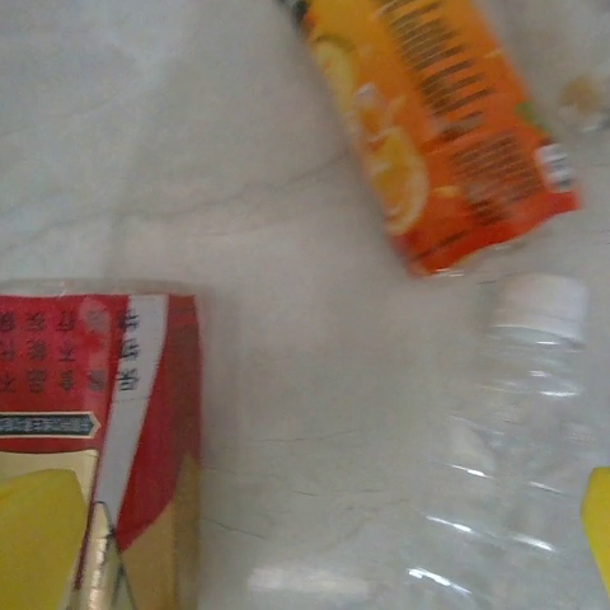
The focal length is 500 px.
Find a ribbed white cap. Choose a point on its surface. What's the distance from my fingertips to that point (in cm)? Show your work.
Where the fingertips would meet: at (332, 495), depth ~ 9.3 cm
Ribbed white cap: at (540, 305), depth ~ 17.2 cm
Forward = object depth - fingertip depth = 17.2 - 9.3 = 7.9 cm
Right of the fingertips ~ 7.3 cm
Down from the fingertips ~ -3.6 cm
Straight-line distance = sqrt(forward**2 + right**2 + down**2) = sqrt(7.9**2 + 7.3**2 + (-3.6)**2) = 11.3 cm
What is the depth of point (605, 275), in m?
0.203
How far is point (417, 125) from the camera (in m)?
0.149
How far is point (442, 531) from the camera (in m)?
0.207
